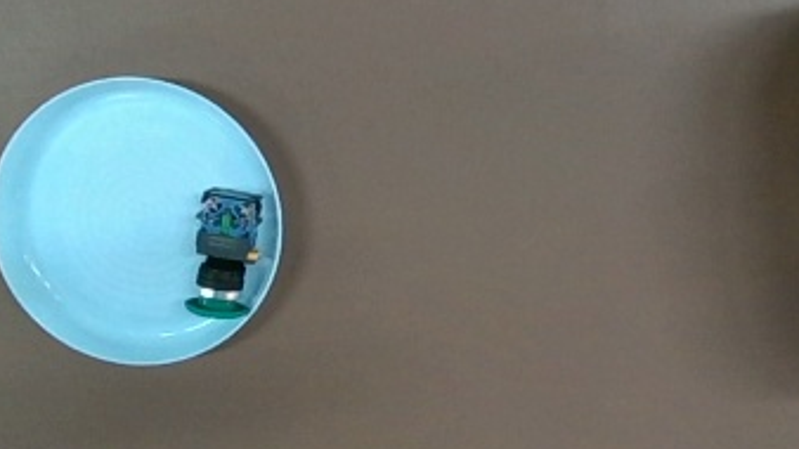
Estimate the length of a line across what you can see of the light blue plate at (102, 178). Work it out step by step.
Actual size ≈ 18.2 cm
Edge pixels: (36, 320), (235, 121)
Apparent size = √((235 - 36)² + (320 - 121)²) = 281 px
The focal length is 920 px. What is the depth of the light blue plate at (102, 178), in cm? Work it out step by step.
Distance from the camera = focal length × actual size / apparent size = 920 × 18.2 / 281 = 59.6 cm
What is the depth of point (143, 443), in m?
0.613
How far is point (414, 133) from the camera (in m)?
0.583
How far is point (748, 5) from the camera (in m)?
0.571
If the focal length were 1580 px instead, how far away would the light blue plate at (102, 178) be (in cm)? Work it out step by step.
Distance from the camera = focal length × actual size / apparent size = 1580 × 18.2 / 281 = 102.3 cm
